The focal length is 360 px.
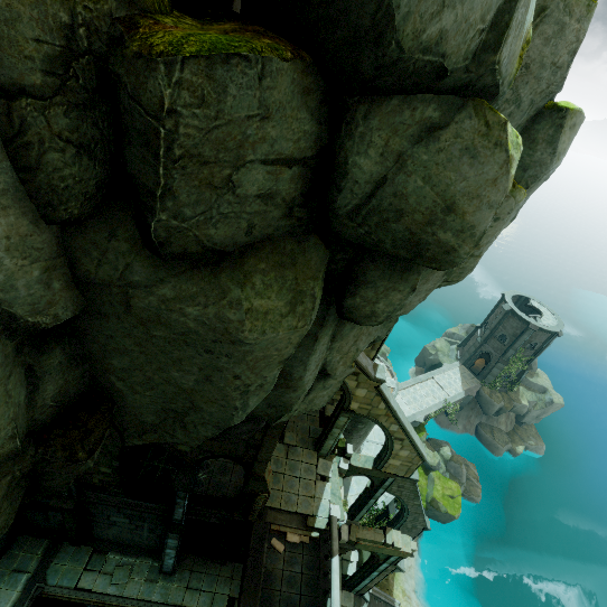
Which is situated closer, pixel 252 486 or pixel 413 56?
pixel 413 56

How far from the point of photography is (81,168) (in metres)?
3.24

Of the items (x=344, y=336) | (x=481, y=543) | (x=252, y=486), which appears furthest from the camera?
(x=481, y=543)

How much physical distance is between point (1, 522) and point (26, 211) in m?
5.16

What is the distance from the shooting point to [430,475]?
3480 centimetres

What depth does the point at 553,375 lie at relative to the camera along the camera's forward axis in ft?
236

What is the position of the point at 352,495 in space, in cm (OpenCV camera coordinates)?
(391, 1505, 2890)

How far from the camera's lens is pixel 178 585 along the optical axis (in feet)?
70.2

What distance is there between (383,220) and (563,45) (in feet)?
20.0

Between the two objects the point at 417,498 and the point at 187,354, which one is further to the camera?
the point at 417,498

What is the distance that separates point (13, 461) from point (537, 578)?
52.6 m

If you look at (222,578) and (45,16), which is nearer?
(45,16)

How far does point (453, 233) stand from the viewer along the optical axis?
12.9 ft

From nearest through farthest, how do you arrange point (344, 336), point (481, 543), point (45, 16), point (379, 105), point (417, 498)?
point (45, 16) < point (379, 105) < point (344, 336) < point (417, 498) < point (481, 543)

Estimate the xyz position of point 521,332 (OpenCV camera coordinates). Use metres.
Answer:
(24.18, 3.07, 38.83)

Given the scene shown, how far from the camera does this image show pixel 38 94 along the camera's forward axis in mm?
2781

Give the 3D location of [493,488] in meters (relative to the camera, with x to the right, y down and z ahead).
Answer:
(22.21, 21.49, 41.93)

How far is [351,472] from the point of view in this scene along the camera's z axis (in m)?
23.0

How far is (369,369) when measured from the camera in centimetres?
1711

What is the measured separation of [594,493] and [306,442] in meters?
50.6

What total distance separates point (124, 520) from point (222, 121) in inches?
908

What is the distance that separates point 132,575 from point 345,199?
2572cm

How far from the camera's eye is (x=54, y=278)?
376 cm
